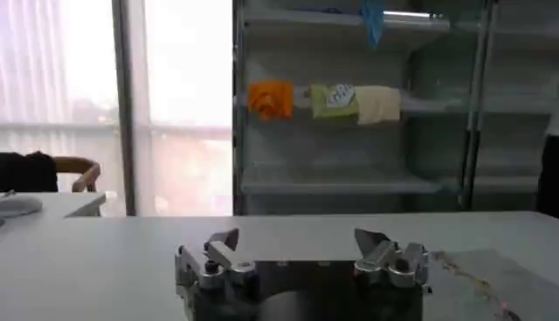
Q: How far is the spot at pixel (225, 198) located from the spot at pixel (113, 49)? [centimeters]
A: About 110.9 cm
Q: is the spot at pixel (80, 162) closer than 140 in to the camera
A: Yes
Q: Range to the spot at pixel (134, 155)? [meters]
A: About 1.772 m
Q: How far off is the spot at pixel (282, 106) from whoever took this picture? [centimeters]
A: About 116.7 cm
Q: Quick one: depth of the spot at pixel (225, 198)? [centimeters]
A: About 181.7 cm
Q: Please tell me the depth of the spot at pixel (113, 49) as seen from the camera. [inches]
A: About 66.4 in
